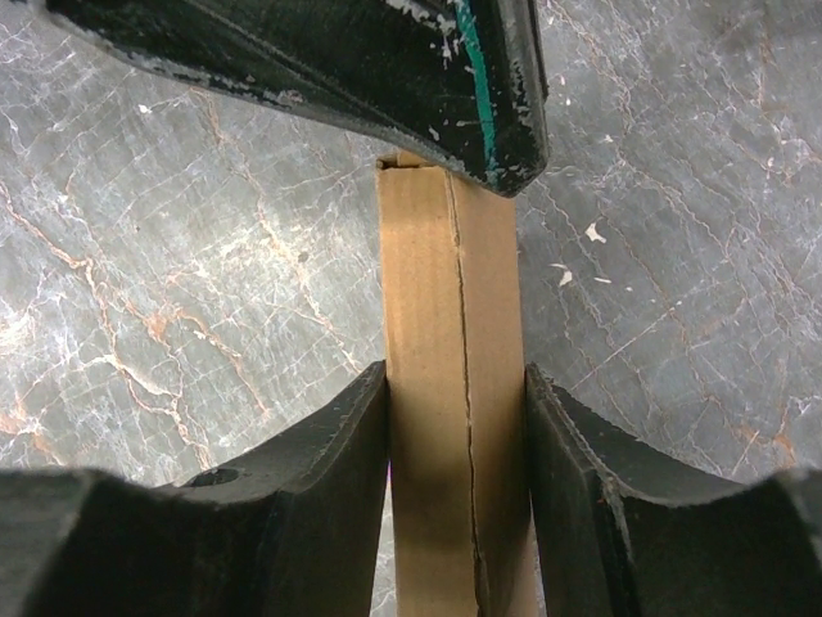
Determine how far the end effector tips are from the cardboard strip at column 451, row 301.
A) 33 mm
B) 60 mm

A) 33 mm

